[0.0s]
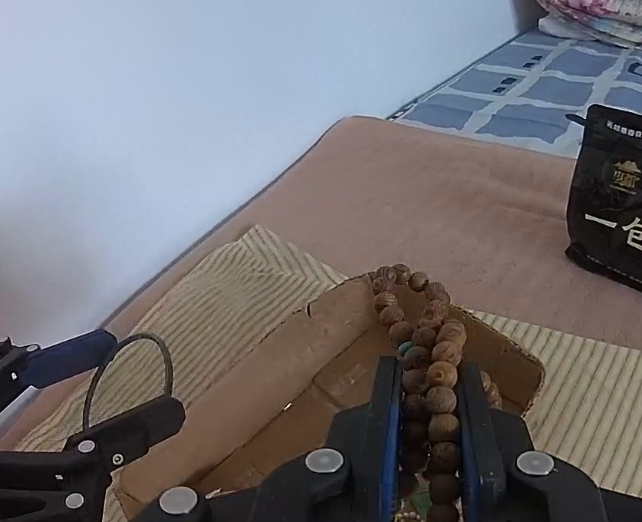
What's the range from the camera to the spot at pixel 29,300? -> 0.447 m from the camera.
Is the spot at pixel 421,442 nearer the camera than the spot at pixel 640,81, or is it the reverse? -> That would be the spot at pixel 421,442.
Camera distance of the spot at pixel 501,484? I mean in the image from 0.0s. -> 0.067 m.
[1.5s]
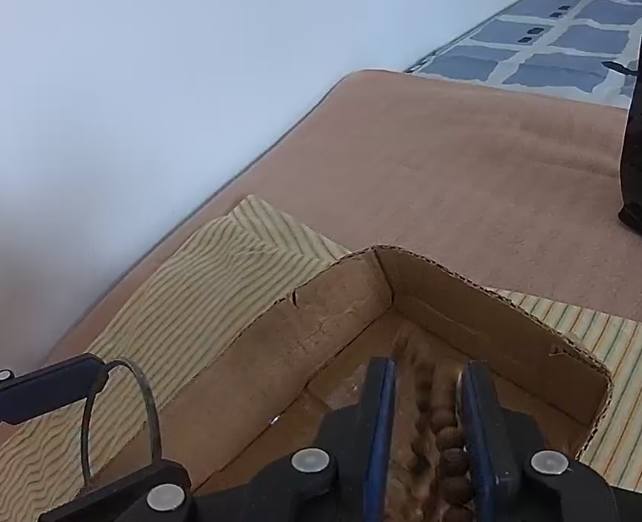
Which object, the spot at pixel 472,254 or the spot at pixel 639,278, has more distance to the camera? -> I think the spot at pixel 472,254.
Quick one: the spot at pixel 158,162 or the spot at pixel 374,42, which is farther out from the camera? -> The spot at pixel 374,42, by depth.
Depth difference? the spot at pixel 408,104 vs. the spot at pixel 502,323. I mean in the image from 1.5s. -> The spot at pixel 408,104 sits 0.292 m further back.
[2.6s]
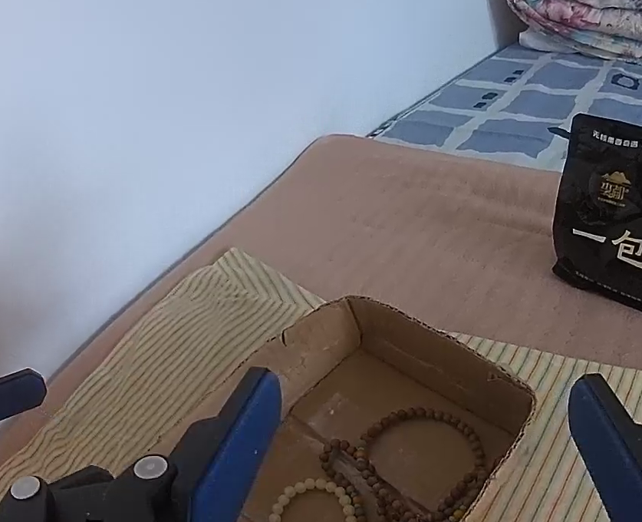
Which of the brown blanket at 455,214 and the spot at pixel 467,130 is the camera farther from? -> The spot at pixel 467,130 sits farther back.
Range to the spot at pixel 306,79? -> 0.641 m.
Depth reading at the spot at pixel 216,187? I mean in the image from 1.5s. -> Approximately 0.530 m.
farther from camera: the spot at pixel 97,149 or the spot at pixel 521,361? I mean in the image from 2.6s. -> Looks like the spot at pixel 97,149.
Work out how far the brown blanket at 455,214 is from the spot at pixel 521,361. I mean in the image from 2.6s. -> Best guess: 0.212 m.
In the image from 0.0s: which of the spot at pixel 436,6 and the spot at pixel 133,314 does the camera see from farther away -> I'd go with the spot at pixel 436,6.
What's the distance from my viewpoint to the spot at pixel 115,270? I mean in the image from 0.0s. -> 0.520 m, roughly.
